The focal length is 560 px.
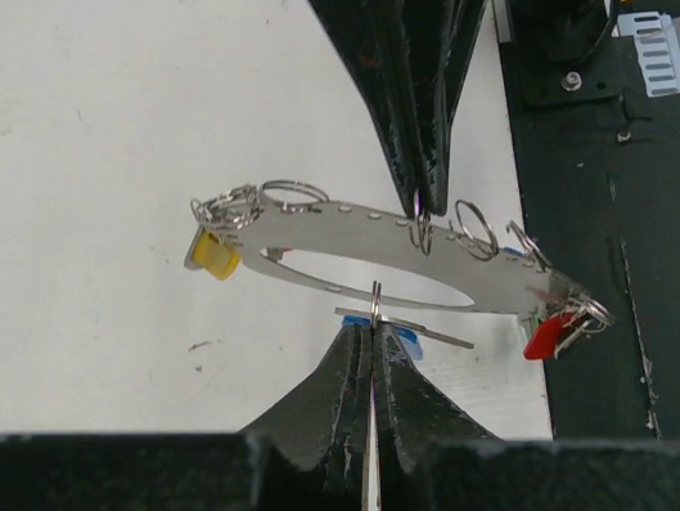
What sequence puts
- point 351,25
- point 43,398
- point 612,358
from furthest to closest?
point 43,398, point 612,358, point 351,25

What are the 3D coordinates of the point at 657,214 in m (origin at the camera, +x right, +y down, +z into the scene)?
(0.212, -0.028, 0.358)

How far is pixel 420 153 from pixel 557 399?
0.246 metres

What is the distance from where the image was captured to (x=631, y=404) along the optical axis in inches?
13.00

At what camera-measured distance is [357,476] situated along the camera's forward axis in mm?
78

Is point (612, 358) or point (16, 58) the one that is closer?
point (612, 358)

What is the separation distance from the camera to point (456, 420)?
0.083 m

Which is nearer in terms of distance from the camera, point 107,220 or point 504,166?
point 504,166

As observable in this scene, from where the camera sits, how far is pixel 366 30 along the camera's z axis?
0.138 meters

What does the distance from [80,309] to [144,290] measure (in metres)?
0.052

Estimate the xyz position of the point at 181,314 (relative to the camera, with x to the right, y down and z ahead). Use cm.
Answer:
(-11.3, 4.3, 41.1)

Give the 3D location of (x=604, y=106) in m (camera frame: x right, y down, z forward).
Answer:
(0.189, -0.106, 0.386)

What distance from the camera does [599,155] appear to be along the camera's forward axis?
1.240 ft

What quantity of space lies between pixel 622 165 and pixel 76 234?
0.408 metres

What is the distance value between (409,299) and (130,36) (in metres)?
0.331

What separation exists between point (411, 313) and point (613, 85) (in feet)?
0.710

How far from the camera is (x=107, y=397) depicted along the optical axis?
40.6 cm

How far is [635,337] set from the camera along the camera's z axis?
13.42 inches

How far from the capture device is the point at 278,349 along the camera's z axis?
15.30 inches

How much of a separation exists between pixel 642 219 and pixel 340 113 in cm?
22.9

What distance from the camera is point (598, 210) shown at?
368 mm

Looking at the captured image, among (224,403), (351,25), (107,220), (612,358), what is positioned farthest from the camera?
(107,220)

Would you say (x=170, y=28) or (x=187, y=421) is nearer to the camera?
(x=187, y=421)
